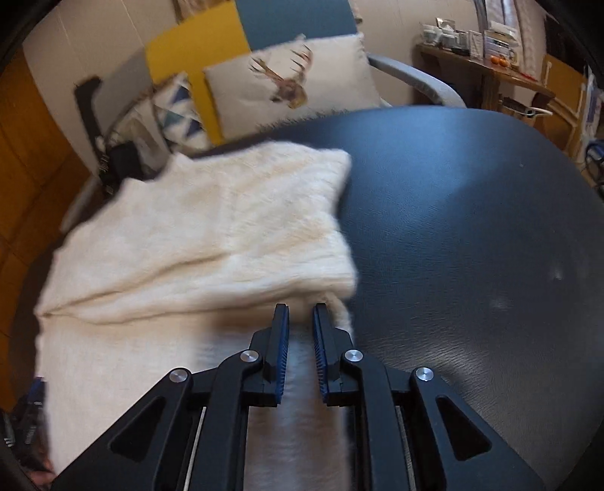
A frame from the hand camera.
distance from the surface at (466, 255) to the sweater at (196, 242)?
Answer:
About 20.6 centimeters, straight-line.
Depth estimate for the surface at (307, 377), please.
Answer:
Roughly 11.4 centimeters.
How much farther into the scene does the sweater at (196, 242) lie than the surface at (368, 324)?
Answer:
Just about 3.0 centimeters.
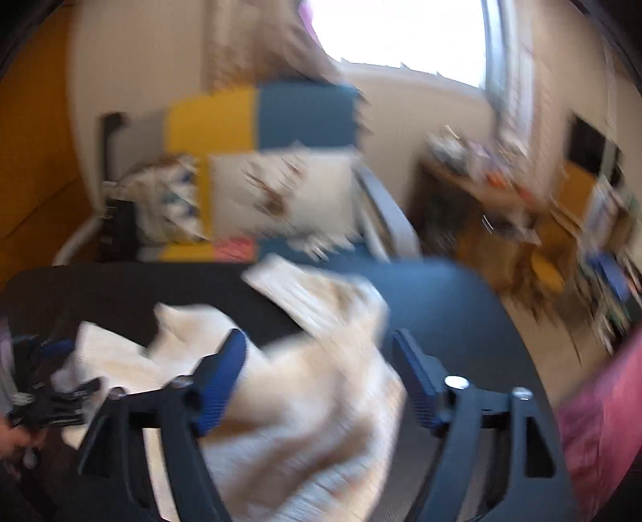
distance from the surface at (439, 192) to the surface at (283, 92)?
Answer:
About 86.3 centimeters, straight-line.
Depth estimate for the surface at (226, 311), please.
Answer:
Roughly 34.7 centimeters.
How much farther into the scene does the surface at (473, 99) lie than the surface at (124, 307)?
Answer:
Just about 51.6 centimeters.
